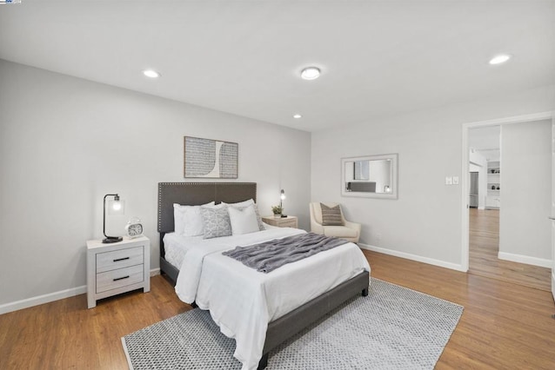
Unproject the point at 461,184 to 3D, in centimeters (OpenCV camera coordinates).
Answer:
(277, -1, 357)

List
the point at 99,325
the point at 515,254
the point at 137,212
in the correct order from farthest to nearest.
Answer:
the point at 515,254 → the point at 137,212 → the point at 99,325

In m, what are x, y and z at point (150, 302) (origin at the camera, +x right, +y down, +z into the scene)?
(-1.42, 1.32, 2.67)

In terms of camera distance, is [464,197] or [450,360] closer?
[450,360]

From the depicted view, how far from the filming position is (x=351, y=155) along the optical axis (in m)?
4.95

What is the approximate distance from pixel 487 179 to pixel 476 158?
2.20m

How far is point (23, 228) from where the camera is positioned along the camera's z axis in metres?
2.50

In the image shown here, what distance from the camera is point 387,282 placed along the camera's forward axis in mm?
3213

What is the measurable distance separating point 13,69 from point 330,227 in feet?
15.3

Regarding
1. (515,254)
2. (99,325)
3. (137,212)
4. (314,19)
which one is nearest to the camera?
(314,19)

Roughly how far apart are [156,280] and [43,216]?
147 centimetres

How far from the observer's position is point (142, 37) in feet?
6.63

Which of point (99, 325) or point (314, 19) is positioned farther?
point (99, 325)

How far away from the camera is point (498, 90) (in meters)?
3.13

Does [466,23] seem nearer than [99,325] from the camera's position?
Yes

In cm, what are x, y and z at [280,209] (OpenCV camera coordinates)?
(6, 49, 467)

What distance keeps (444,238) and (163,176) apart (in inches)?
174

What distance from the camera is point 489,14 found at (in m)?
1.72

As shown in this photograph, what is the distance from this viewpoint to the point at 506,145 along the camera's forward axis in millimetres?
4103

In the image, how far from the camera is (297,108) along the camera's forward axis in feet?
12.8

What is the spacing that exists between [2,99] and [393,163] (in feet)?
17.3

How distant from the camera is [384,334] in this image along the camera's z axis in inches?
82.9

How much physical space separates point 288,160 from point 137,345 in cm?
402
